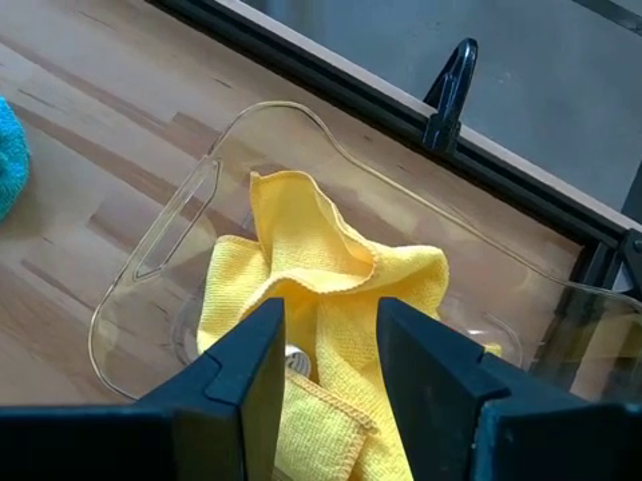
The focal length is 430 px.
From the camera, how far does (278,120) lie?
34.7 centimetres

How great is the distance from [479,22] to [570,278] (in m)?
1.396

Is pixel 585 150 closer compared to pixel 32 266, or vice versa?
pixel 32 266

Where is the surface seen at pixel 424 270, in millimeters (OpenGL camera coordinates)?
(56, -16, -239)

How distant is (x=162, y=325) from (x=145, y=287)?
0.098 feet

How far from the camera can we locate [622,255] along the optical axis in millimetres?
335

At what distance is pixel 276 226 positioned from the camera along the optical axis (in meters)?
0.283

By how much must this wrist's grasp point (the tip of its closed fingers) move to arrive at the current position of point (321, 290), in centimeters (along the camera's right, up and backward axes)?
(-0.4, -0.5, -10.0)

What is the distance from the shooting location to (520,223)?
1.146ft

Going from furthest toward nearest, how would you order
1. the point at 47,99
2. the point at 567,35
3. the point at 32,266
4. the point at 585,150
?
the point at 567,35 → the point at 585,150 → the point at 47,99 → the point at 32,266

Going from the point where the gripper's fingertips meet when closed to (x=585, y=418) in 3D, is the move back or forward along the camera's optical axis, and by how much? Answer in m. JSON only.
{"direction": "back", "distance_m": 0.067}

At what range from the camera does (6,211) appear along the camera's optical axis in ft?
0.958

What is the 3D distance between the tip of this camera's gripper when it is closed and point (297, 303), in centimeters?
12.1

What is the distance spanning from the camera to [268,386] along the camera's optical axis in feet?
0.246

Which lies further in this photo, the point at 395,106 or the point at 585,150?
the point at 585,150

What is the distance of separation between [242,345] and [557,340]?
319mm

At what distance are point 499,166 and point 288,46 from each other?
0.192 meters

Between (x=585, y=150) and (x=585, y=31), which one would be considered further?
(x=585, y=31)

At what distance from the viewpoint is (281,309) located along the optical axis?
0.098 meters

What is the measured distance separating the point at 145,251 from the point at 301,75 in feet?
0.609

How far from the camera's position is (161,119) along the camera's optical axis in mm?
336

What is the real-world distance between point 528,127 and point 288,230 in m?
1.337

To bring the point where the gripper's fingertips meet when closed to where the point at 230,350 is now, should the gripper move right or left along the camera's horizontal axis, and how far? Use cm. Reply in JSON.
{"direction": "left", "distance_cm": 2.0}

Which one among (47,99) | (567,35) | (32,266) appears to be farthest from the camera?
(567,35)

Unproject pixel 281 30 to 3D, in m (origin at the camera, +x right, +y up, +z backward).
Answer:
(-0.033, 0.175, -0.359)

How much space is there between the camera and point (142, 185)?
32.2 centimetres

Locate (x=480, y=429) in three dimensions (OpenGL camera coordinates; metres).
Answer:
(0.022, -0.026, -0.060)
